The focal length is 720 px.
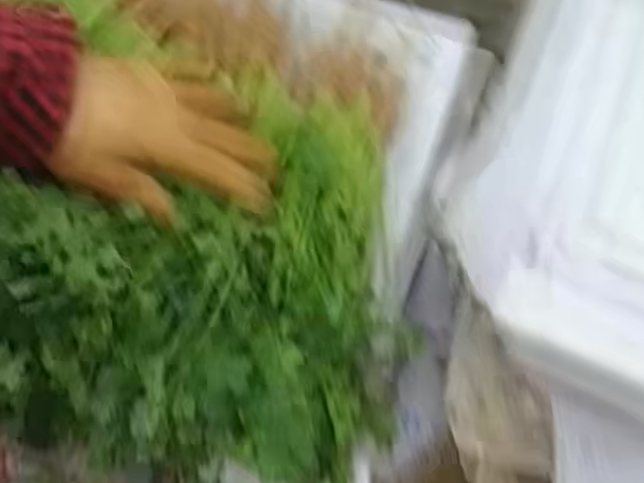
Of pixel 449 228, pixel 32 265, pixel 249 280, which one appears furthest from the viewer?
pixel 449 228

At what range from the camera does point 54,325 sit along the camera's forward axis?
39.7 centimetres

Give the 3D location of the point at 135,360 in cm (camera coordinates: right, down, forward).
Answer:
(-10.2, 6.5, 38.4)

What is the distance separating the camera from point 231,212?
45.2 cm

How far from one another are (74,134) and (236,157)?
0.108 metres

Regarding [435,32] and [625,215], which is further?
[435,32]

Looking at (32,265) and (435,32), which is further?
(435,32)

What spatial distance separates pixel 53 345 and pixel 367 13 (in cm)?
40.2

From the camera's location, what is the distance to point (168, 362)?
39.9 centimetres

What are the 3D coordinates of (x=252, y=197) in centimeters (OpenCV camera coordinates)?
(-4.6, -2.8, 46.8)

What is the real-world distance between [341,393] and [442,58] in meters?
0.312

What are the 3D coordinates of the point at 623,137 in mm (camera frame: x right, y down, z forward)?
(182, -64, 470)

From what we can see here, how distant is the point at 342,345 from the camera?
17.57 inches

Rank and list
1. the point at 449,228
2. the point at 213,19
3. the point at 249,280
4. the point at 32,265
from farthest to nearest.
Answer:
the point at 213,19
the point at 449,228
the point at 249,280
the point at 32,265

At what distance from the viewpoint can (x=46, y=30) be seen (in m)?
0.404

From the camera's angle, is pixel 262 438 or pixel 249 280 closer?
pixel 262 438

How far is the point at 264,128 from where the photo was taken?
1.625ft

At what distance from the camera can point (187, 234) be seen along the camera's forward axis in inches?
16.70

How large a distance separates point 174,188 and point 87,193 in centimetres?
5.5

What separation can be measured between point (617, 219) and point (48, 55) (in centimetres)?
34.6

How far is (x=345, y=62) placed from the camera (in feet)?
1.937

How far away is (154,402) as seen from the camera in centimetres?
38.2

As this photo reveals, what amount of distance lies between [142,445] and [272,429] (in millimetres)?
72
